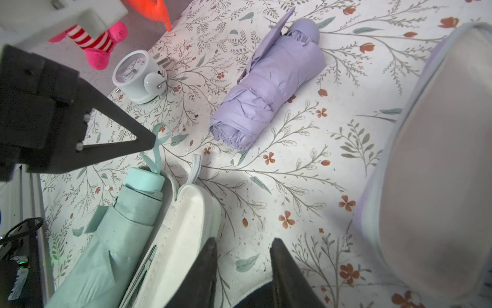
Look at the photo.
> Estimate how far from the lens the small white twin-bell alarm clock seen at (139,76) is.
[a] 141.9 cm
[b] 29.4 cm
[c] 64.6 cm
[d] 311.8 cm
b
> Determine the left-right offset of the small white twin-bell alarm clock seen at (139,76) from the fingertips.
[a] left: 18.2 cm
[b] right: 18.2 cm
a
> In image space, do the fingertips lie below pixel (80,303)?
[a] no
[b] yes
a
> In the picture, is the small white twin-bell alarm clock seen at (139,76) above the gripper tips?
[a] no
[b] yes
b
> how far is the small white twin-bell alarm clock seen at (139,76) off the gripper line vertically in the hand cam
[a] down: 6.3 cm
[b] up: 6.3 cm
b
